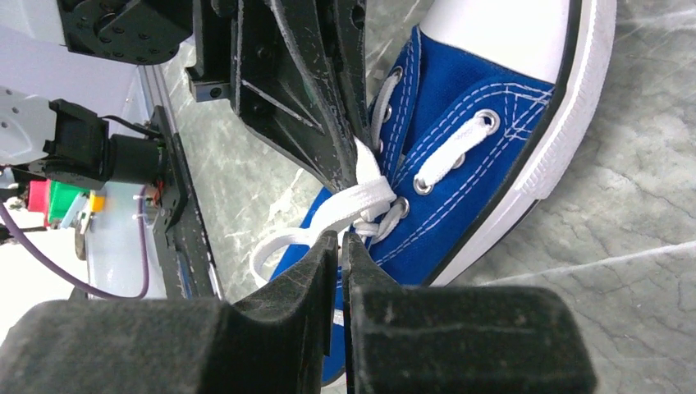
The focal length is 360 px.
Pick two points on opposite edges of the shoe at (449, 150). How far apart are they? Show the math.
True span ~ 8.1 cm
Endpoints: (375, 98), (529, 208)
Span in pixels = sqrt((529 - 375)**2 + (208 - 98)**2) = 189 px
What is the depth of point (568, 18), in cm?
11.9
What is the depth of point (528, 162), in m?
0.133
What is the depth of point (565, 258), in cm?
14.4
